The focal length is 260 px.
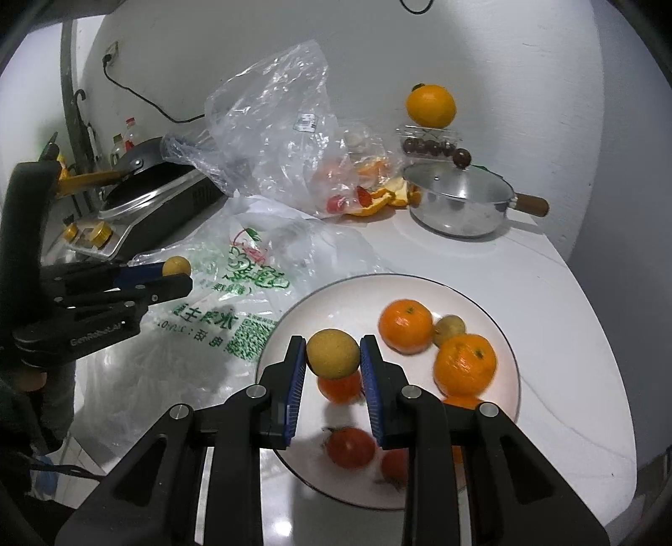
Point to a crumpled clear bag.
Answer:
[286, 125]

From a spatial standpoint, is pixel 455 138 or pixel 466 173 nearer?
pixel 466 173

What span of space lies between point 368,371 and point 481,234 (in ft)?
0.959

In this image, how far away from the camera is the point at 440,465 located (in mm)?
44

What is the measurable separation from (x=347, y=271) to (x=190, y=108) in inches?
27.97

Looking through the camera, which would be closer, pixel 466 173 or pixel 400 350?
pixel 400 350

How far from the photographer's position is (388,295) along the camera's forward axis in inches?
8.42

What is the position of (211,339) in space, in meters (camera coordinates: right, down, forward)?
(-0.113, 0.062, 0.222)

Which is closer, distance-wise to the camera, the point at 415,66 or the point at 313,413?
the point at 313,413

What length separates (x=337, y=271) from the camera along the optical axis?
0.246 m

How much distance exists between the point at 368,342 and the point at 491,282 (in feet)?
0.707

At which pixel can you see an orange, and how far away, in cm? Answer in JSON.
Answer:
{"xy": [431, 106], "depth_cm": 36.3}

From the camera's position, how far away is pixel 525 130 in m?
0.416

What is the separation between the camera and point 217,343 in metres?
0.218

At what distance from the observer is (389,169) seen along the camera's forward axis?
16.42 inches

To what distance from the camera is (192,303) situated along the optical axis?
0.261 m

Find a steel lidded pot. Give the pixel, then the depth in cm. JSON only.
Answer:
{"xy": [460, 201], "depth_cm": 27.7}

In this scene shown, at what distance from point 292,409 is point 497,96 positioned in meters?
0.673

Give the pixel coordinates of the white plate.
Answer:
[415,378]

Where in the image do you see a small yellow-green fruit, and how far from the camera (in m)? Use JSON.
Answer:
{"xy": [448, 330], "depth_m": 0.171}

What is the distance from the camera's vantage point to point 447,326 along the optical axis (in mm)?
173

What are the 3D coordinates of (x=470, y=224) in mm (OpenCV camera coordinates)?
(177, -63, 292)
